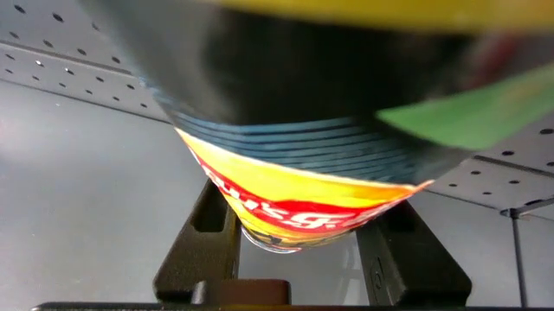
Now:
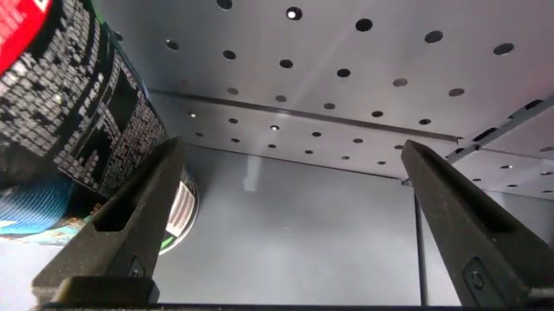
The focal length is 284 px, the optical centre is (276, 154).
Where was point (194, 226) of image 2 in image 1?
hidden
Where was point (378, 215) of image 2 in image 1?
[476, 238]
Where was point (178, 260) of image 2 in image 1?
[297, 258]
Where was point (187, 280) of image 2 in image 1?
[306, 276]
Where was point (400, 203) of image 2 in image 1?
[497, 229]
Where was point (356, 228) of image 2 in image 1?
[455, 247]
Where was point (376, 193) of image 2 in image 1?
[474, 217]
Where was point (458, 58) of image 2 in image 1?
out of view
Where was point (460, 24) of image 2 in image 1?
out of view
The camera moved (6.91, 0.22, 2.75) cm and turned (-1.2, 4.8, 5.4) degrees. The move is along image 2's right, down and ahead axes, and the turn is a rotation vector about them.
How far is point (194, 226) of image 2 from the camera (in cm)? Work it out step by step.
Same point in image 1: hidden, so can't triangulate
Estimated depth ≈ 19.5 cm
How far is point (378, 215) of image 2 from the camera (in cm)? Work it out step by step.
Same point in image 1: (476, 238)
Lens distortion: small
With the camera's turn undone = (476, 238) rotated by (1.2, -4.8, -5.4) degrees = (448, 210)
Parallax in x = 448 − 378 = 70 px
Pixels from centre = 448 − 276 = 172 px
Depth = (focal length × move right − pixels from centre × move ahead) / parallax = (284 × 6.91 − 172 × 2.75) / 70 = (1962.44 − 473) / 70 = 1489.44 / 70 = 21.3 cm
